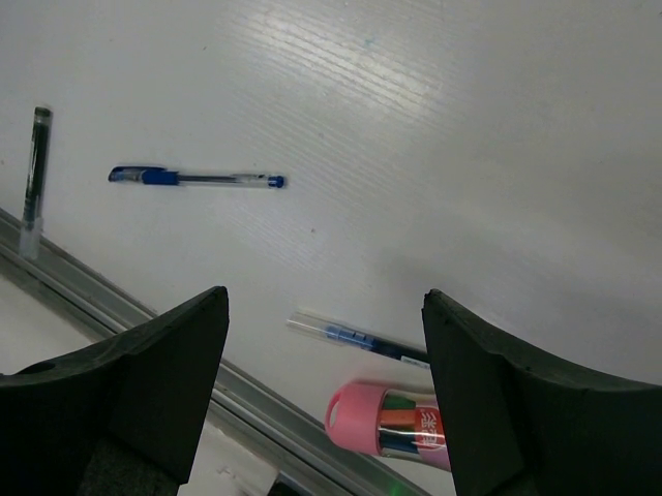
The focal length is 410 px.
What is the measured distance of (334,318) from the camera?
28.4 centimetres

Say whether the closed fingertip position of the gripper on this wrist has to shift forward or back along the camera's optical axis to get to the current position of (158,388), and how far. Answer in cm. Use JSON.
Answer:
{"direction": "back", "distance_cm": 5.5}

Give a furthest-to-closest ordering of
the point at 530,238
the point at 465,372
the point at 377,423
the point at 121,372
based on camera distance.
1. the point at 377,423
2. the point at 530,238
3. the point at 465,372
4. the point at 121,372

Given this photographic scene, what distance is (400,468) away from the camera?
0.975ft

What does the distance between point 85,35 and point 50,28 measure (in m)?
0.035

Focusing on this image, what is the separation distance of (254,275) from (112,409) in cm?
22.2

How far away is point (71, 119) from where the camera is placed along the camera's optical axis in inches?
12.62

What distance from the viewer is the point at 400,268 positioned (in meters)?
0.258

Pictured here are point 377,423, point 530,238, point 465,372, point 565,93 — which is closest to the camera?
point 465,372

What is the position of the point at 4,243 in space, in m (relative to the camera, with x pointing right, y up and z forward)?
(-0.325, 0.002, 0.389)

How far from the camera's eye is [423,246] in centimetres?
25.0

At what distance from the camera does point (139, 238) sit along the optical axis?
12.87 inches

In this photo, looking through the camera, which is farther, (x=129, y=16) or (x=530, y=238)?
(x=129, y=16)

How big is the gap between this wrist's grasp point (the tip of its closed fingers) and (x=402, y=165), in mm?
122

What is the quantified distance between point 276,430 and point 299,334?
96 mm

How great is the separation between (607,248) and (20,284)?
19.19 inches

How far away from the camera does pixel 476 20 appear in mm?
210

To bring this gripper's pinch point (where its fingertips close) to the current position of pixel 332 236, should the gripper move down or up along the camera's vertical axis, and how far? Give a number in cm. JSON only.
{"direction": "up", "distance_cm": 2.5}

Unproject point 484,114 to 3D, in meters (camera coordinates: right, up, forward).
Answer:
(0.079, 0.071, 0.220)

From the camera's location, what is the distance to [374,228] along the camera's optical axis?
25.7 centimetres

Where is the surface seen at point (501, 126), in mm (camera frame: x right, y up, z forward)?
(87, 64, 219)

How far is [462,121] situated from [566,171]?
0.061 metres

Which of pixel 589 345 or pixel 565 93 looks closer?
pixel 565 93

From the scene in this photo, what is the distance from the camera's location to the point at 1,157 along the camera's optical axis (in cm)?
35.9

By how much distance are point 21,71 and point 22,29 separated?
32mm

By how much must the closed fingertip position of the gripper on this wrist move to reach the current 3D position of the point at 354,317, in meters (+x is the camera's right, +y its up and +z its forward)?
(0.016, -0.031, 0.129)

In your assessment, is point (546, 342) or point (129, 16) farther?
point (129, 16)
